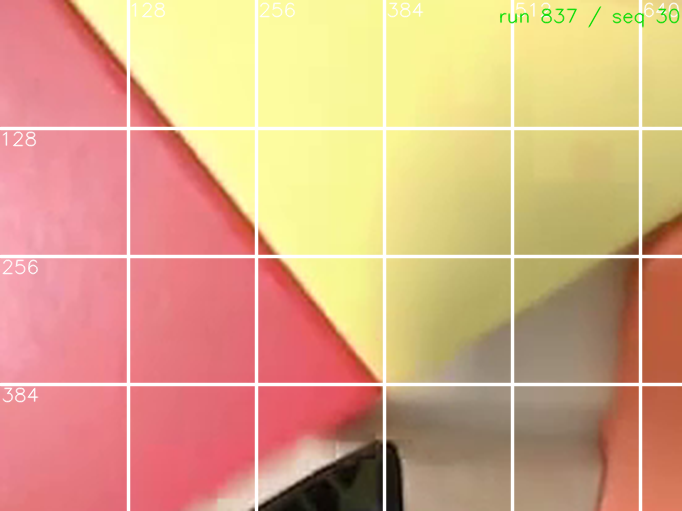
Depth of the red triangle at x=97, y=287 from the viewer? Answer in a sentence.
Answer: The camera's distance to the red triangle at x=97, y=287 comes out to 13.4 cm.
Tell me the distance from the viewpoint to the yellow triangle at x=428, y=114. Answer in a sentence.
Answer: Seen from the camera, the yellow triangle at x=428, y=114 lies at a depth of 12.3 cm.
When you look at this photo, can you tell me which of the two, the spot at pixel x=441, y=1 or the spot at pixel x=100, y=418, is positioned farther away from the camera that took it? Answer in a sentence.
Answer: Out of the spot at pixel x=441, y=1 and the spot at pixel x=100, y=418, the one further from the camera is the spot at pixel x=100, y=418.
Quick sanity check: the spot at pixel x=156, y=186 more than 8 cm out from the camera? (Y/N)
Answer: Y
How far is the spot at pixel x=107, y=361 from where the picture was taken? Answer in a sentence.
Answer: The camera is separated from the spot at pixel x=107, y=361 by 13.7 cm.
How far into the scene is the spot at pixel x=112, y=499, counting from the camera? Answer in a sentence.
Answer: From the viewpoint of this photo, the spot at pixel x=112, y=499 is 14.3 cm away.
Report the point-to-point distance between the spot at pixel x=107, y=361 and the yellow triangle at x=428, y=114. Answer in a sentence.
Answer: The yellow triangle at x=428, y=114 lies at a distance from the spot at pixel x=107, y=361 of about 4.9 cm.
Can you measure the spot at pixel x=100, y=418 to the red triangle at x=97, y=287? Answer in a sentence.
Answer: The direct distance between the spot at pixel x=100, y=418 and the red triangle at x=97, y=287 works out to 1.7 cm.
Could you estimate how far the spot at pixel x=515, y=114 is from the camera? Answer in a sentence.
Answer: The spot at pixel x=515, y=114 has a depth from the camera of 12.1 cm.
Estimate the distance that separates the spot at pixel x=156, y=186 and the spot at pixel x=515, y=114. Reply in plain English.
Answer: Straight-line distance, the spot at pixel x=156, y=186 to the spot at pixel x=515, y=114: 4.1 cm.
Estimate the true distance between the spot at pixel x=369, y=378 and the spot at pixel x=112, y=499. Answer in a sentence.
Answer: The spot at pixel x=112, y=499 lies at a distance from the spot at pixel x=369, y=378 of about 3.7 cm.
